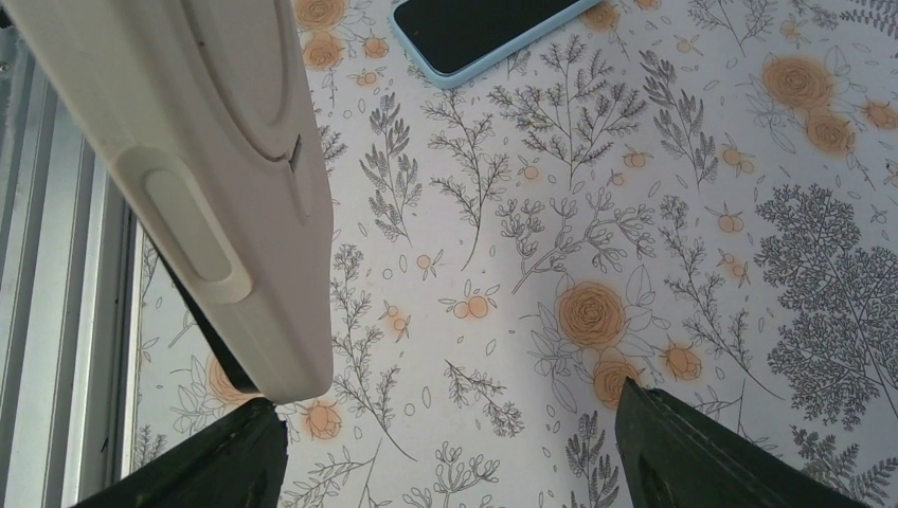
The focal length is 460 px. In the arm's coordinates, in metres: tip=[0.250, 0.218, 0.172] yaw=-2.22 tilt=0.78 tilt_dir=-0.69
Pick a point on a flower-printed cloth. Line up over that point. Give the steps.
Flower-printed cloth: pixel (615, 211)
Going straight down, the gripper lands at: (451, 417)
Gap right in the image ≈ 0.102 m
Gap up in the image ≈ 0.121 m
Image right, in the arm's axes = (cos(yaw), sin(yaw)) = (cos(-2.22), sin(-2.22)) = (-0.605, -0.797)
Image up, in the arm's axes = (-sin(yaw), cos(yaw)) = (0.797, -0.605)
Move = gap right * image right + gap up * image up = 0.102 * (-0.605, -0.797) + 0.121 * (0.797, -0.605) = (0.035, -0.154) m
Goal = tip + move = (0.250, 0.218) + (0.035, -0.154) = (0.285, 0.064) m
Length of the move = sqrt(0.035^2 + (-0.154)^2) = 0.158 m
Lined up before moving (within 0.02 m)? 0.158 >= 0.02, so no
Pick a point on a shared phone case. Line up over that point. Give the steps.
Shared phone case: pixel (444, 79)
Going straight down, the gripper lands at: (451, 417)
Gap right in the image ≈ -0.005 m
Gap up in the image ≈ 0.212 m
Image right, in the arm's axes = (cos(yaw), sin(yaw)) = (cos(-2.22), sin(-2.22)) = (-0.605, -0.797)
Image up, in the arm's axes = (-sin(yaw), cos(yaw)) = (0.797, -0.605)
Move = gap right * image right + gap up * image up = -0.005 * (-0.605, -0.797) + 0.212 * (0.797, -0.605) = (0.172, -0.124) m
Goal = tip + move = (0.250, 0.218) + (0.172, -0.124) = (0.422, 0.094) m
Length of the move = sqrt(0.172^2 + (-0.124)^2) = 0.212 m
Lined up before moving (within 0.02 m)? 0.212 >= 0.02, so no
